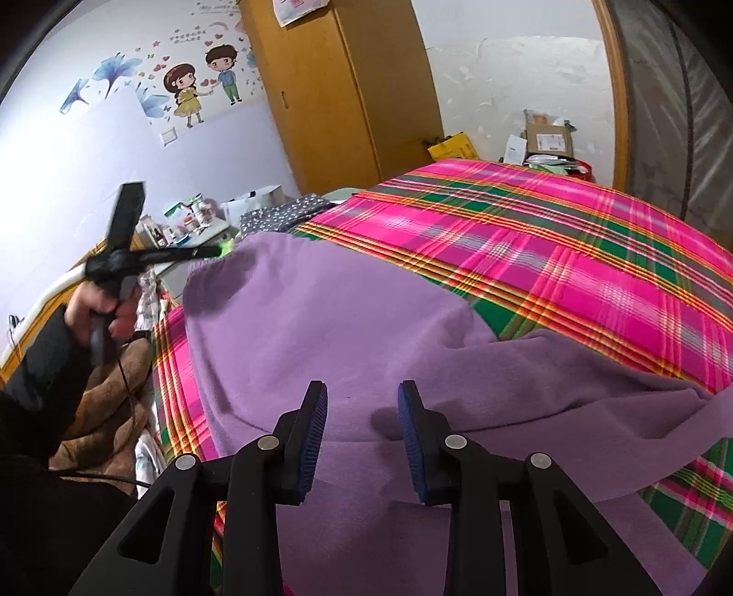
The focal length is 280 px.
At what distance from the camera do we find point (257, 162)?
150.9 cm

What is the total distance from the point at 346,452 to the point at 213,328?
225mm

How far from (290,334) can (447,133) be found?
159.4 cm

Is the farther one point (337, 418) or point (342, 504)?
point (337, 418)

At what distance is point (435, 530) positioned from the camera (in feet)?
0.338

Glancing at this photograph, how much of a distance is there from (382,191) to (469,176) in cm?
17.7

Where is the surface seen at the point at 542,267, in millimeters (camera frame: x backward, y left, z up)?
(-241, -176, 47)

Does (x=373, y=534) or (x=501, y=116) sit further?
(x=501, y=116)

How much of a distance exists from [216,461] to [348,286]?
0.193 meters

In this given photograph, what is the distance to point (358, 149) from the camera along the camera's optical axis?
1.121 m

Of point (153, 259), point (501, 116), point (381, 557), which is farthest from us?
point (501, 116)

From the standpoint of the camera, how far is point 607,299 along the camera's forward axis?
189mm

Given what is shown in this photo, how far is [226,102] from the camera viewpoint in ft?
3.870

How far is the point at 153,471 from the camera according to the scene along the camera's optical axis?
393mm

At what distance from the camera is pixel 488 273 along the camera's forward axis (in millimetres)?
255

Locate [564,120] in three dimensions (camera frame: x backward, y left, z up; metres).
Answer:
(-0.764, -0.849, 0.834)

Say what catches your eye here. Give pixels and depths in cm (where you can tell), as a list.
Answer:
- purple fleece garment [330,330]: 22.4 cm
- brown garment [106,412]
- pink-and-green plaid bed cover [572,247]: 25.2 cm
- wooden wardrobe [339,92]: 93.2 cm

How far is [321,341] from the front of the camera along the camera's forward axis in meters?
0.220
